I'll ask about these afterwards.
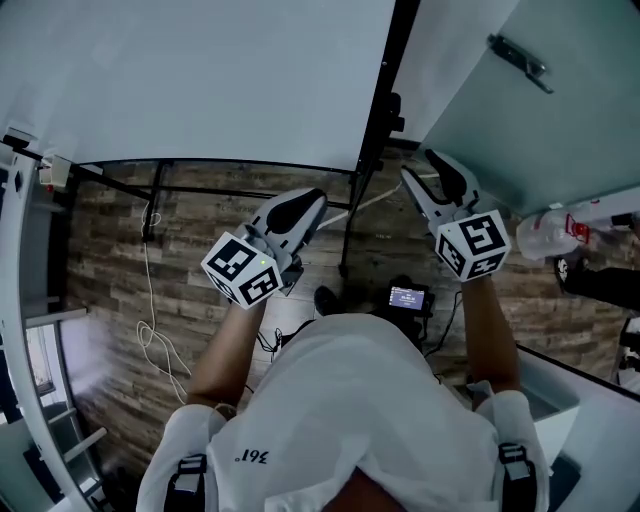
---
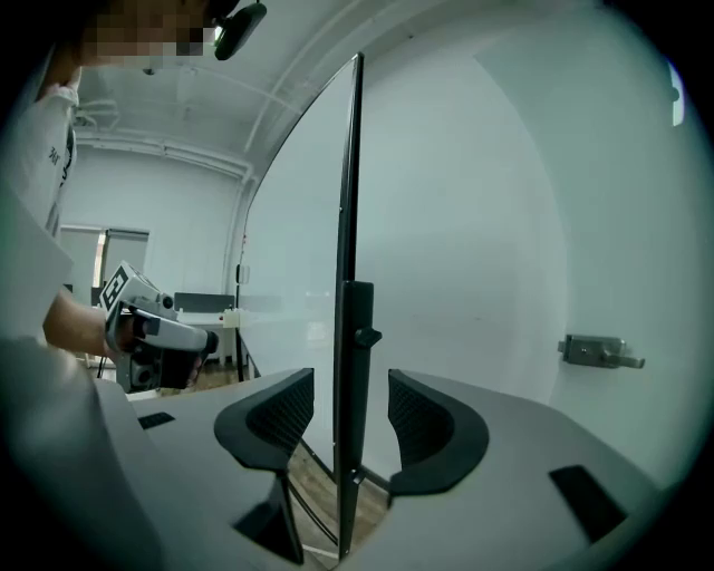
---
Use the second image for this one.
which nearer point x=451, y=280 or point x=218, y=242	point x=451, y=280
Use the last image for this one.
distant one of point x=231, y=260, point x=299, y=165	point x=231, y=260
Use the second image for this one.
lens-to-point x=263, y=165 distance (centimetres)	239.8
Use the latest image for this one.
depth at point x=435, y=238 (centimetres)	64.4
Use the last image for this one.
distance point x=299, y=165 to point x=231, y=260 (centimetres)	254.9
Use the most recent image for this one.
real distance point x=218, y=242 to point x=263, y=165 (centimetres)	159.3
